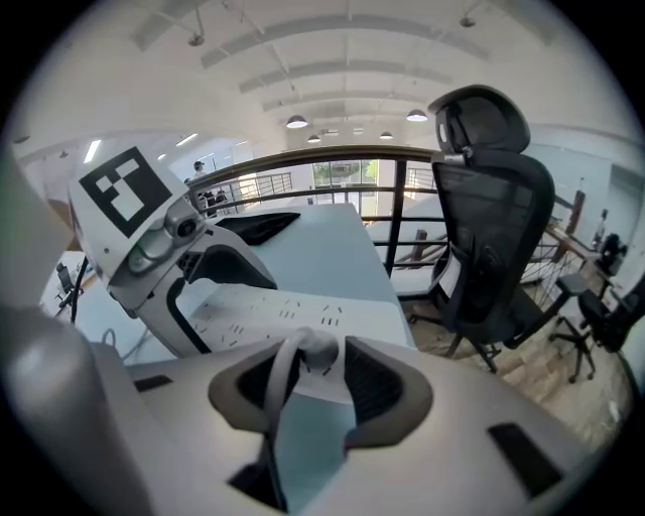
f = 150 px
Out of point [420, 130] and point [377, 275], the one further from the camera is point [420, 130].
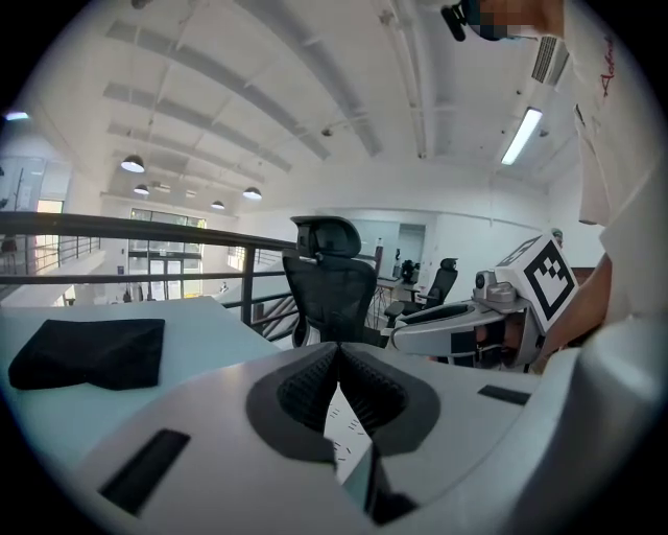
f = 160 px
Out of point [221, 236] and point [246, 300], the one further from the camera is point [246, 300].
